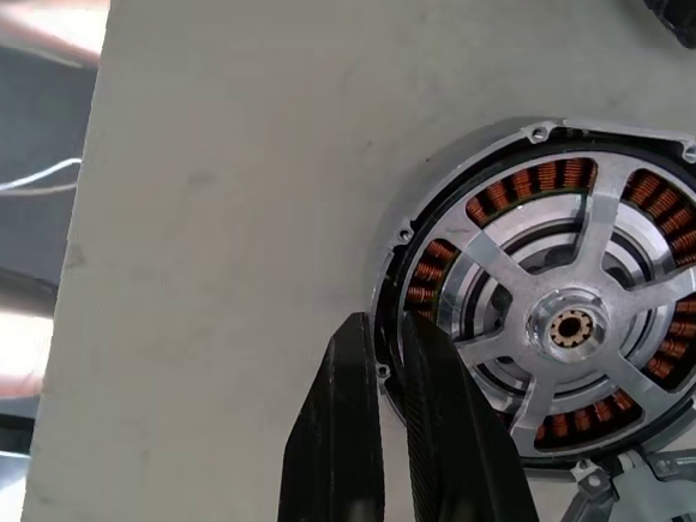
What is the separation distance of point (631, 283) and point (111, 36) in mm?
176

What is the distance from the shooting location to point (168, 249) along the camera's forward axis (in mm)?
160

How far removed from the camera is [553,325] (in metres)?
0.120

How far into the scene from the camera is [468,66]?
15.9 cm

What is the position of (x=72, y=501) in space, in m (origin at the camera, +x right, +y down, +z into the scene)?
(-0.098, 0.086, 0.164)

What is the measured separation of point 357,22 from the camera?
15.7 cm

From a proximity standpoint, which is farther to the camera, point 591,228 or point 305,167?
point 305,167

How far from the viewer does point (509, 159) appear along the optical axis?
0.374ft

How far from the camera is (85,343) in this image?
16.1cm

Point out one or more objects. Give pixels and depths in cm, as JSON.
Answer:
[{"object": "motor housing", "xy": [556, 295], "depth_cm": 11.8}, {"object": "spoked rotor", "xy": [569, 325], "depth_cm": 12.2}, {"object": "lid", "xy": [642, 507], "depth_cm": 12.2}]

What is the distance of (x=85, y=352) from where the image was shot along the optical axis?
0.161 m

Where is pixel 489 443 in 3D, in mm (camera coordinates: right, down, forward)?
(20, 25, 66)

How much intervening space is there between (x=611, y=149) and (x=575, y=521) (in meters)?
0.096

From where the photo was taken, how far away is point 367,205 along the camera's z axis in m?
0.160

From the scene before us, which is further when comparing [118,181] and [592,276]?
[118,181]

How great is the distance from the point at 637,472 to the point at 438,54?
0.449 feet

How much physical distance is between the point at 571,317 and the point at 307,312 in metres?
0.081

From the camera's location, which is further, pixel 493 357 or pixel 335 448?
pixel 493 357
